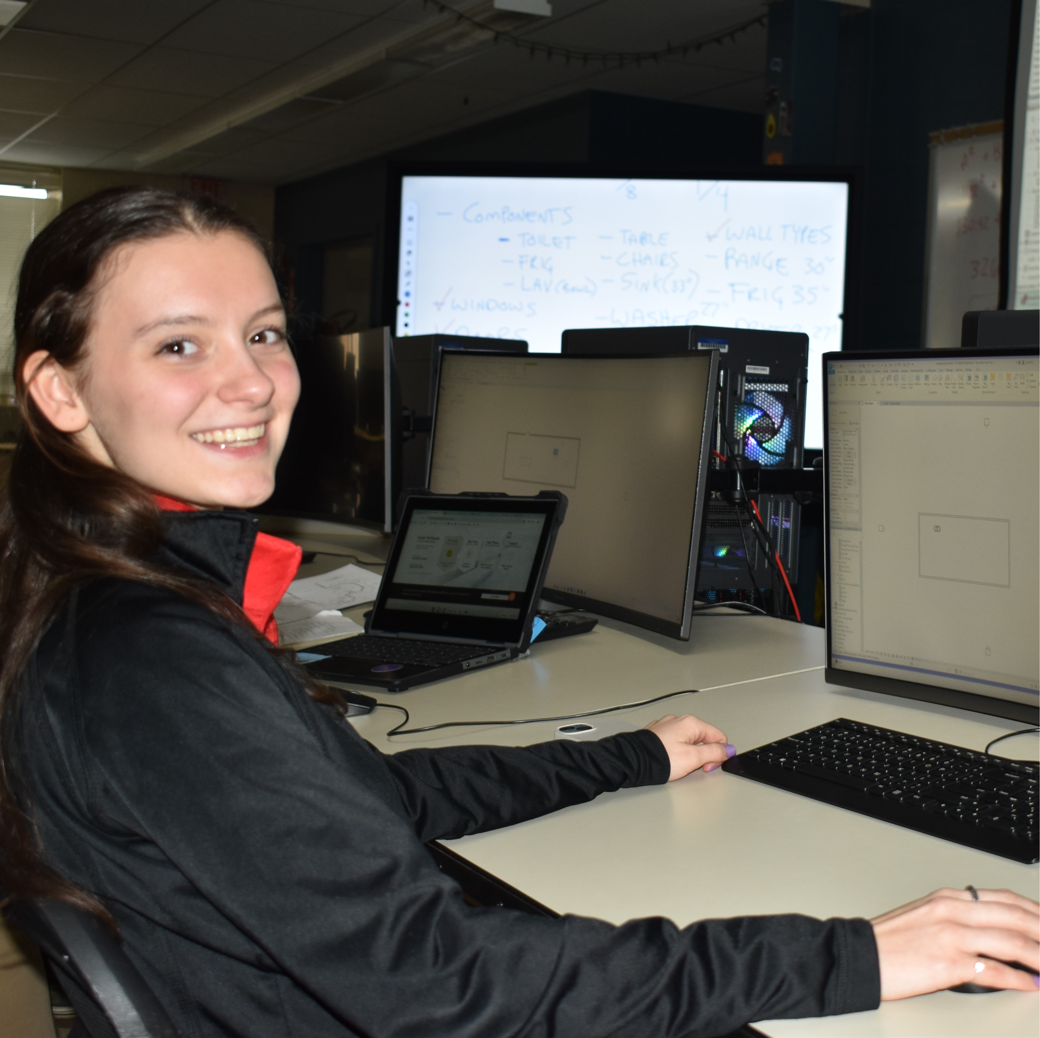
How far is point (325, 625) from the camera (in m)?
1.743
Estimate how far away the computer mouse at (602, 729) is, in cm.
122.7
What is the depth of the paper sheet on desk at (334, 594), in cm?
199.8
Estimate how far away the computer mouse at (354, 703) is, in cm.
130.7
